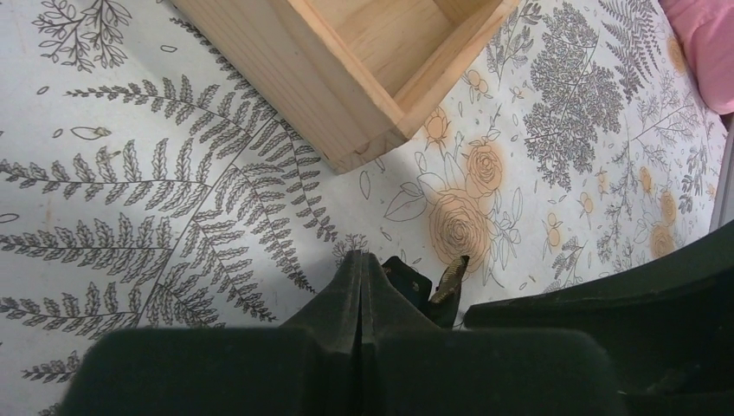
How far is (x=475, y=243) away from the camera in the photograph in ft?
0.627

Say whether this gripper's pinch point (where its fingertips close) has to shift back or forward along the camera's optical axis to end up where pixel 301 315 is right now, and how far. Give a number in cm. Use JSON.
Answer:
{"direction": "back", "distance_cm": 6.5}

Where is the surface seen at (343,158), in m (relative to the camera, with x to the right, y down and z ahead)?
(-0.010, -0.021, 0.143)

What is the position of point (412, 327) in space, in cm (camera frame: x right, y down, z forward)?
(0.9, 2.4, 7.8)

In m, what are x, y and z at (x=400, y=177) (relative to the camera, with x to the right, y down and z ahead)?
(0.015, -0.016, 0.173)

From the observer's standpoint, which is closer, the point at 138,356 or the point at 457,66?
the point at 138,356

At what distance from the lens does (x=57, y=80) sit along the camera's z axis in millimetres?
112

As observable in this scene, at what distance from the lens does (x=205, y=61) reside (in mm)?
135

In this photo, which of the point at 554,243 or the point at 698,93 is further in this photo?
the point at 698,93

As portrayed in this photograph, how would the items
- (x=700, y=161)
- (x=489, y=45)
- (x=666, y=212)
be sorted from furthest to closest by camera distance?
(x=700, y=161)
(x=666, y=212)
(x=489, y=45)

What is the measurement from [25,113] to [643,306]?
0.197 m

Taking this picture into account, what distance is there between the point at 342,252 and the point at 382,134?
0.055 metres

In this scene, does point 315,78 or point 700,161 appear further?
point 700,161

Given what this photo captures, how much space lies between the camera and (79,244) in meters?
0.109

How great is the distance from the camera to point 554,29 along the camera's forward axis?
262 mm

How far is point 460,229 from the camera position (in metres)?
0.187

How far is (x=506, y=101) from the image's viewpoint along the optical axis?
0.222 meters

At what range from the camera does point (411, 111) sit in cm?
11.6

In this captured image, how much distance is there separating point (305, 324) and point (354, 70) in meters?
0.072

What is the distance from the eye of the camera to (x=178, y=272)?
0.121m

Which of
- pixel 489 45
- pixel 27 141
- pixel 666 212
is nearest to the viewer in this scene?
pixel 27 141

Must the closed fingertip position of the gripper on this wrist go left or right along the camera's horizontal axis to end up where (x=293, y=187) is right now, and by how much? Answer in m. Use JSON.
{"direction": "left", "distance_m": 0.027}

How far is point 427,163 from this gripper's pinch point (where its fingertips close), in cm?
6.2

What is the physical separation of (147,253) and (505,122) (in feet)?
0.631

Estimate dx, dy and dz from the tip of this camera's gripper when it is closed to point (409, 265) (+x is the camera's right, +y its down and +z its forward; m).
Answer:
(0.021, 0.005, 0.019)

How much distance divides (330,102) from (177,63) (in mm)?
58

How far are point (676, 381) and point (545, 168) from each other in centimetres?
13.3
